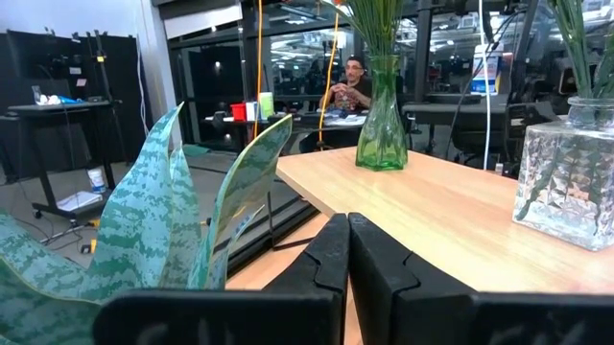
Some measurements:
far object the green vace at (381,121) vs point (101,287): green vace at (381,121)
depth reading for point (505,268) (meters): 0.2
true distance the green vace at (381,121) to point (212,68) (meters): 4.3
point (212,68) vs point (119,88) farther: point (212,68)
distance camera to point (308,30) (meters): 3.7
